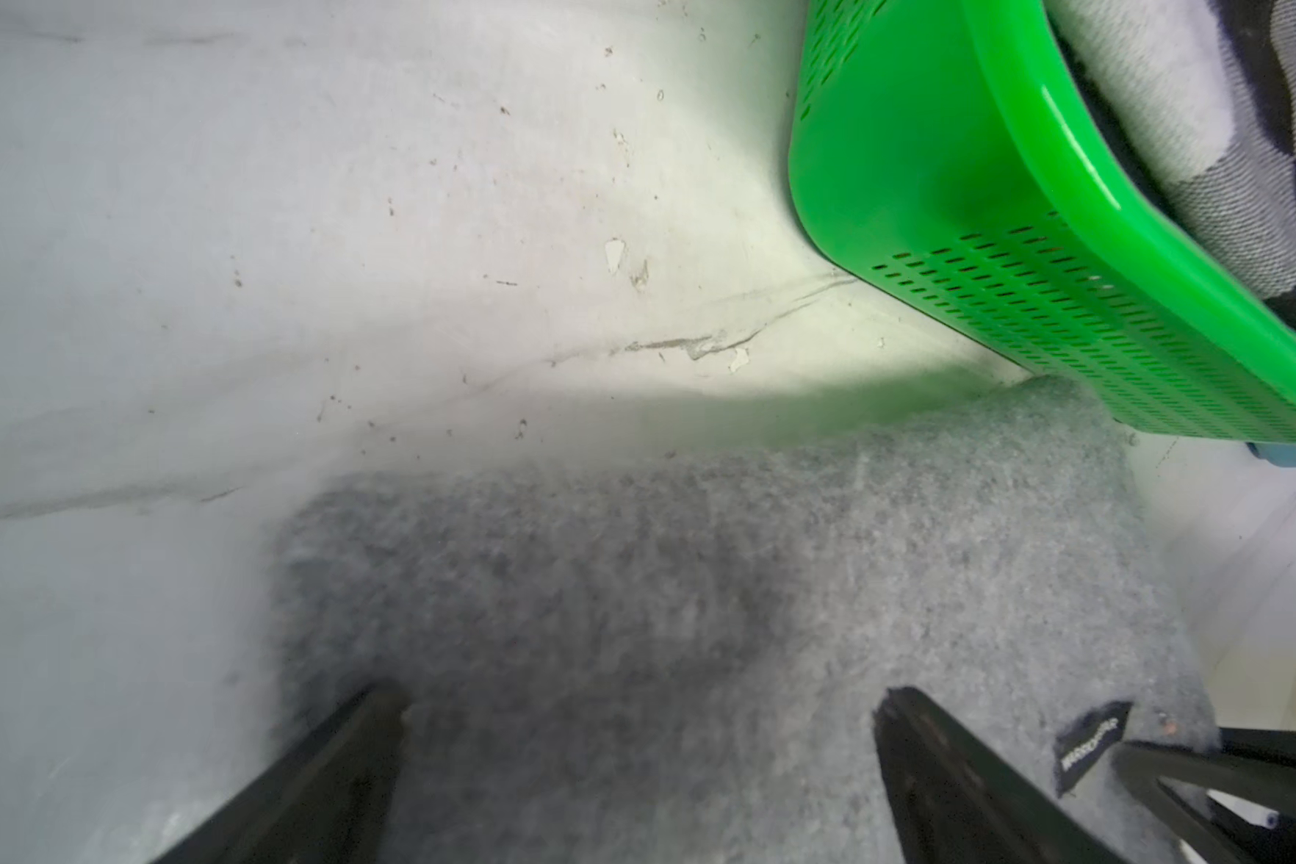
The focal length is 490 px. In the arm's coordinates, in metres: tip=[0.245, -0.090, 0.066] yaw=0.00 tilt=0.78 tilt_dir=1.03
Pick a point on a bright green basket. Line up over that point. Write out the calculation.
Bright green basket: pixel (964, 194)
Where the gripper would land: (620, 690)
Error right in the image ≈ 0.086 m
Error up in the image ≈ 0.117 m
Image right, in the arm's axes = (cos(yaw), sin(yaw)) = (cos(0.00), sin(0.00)) = (1.000, 0.000)
Image up, in the arm's axes = (-sin(yaw), cos(yaw)) = (0.000, 1.000)
Move = error right × image right + error up × image up = 0.086 × (1.000, 0.000) + 0.117 × (0.000, 1.000) = (0.086, 0.117) m
Goal = tip + move = (0.245, -0.090) + (0.086, 0.117) = (0.331, 0.027) m
Length of the move = √(0.086² + 0.117²) = 0.145 m
Lined up already (within 0.02 m)? 0.145 ≥ 0.02, so no
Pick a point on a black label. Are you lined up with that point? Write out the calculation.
Black label: pixel (1086, 739)
Where the gripper would land: (620, 690)
Error right in the image ≈ 0.193 m
Error up in the image ≈ -0.042 m
Image right, in the arm's axes = (cos(yaw), sin(yaw)) = (cos(0.00), sin(0.00)) = (1.000, 0.000)
Image up, in the arm's axes = (-sin(yaw), cos(yaw)) = (0.000, 1.000)
Move = error right × image right + error up × image up = 0.193 × (1.000, 0.000) + (-0.042) × (0.000, 1.000) = (0.193, -0.042) m
Goal = tip + move = (0.245, -0.090) + (0.193, -0.042) = (0.438, -0.132) m
Length of the move = √(0.193² + (-0.042)²) = 0.198 m
Lined up (within 0.02 m)? 0.198 ≥ 0.02, so no
